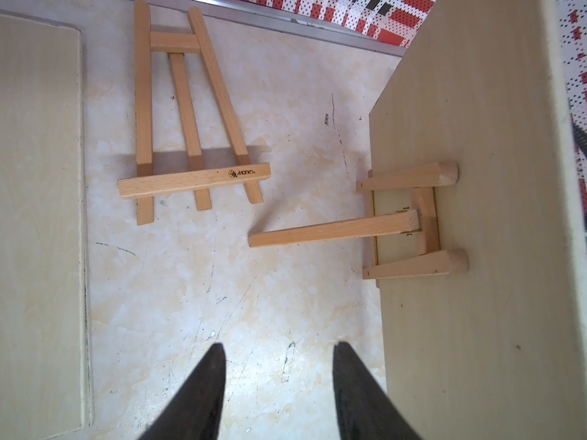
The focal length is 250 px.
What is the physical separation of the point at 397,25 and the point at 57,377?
2.616 feet

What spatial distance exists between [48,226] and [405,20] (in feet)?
2.345

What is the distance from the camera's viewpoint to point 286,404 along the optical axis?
385mm

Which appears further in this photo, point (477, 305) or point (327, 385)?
point (327, 385)

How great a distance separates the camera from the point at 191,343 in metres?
0.334

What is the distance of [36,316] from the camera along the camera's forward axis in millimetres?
262

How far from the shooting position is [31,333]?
25.9cm

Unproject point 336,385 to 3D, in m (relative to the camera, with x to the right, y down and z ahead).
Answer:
(0.015, 0.057, 0.092)

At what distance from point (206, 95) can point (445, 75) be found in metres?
0.312

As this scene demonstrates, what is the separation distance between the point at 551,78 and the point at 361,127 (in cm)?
37.0

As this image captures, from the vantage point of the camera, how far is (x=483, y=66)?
188 mm

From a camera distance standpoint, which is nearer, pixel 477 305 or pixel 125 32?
pixel 477 305

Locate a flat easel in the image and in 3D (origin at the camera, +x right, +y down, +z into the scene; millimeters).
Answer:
(188, 114), at (-151, -141, 345)

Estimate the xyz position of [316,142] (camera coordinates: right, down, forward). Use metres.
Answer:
(0.039, -0.130, 0.450)

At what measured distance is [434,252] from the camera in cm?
22.7

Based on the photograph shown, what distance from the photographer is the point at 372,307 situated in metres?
0.470

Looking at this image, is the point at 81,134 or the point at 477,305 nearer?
the point at 477,305

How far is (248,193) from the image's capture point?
37.4 cm
